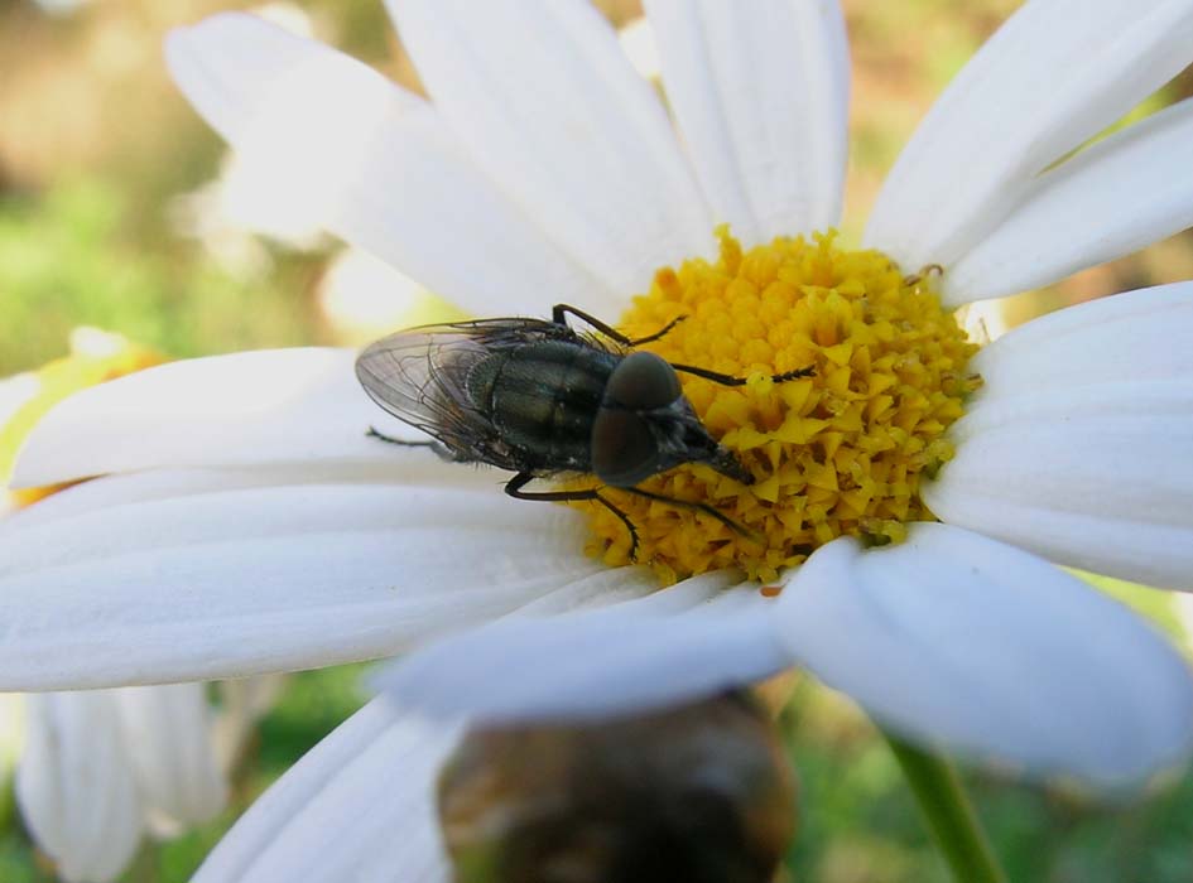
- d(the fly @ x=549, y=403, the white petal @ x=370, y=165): 1 centimeter.
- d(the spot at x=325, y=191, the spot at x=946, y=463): 2 centimeters.
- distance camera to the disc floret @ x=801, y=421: 5 centimeters.
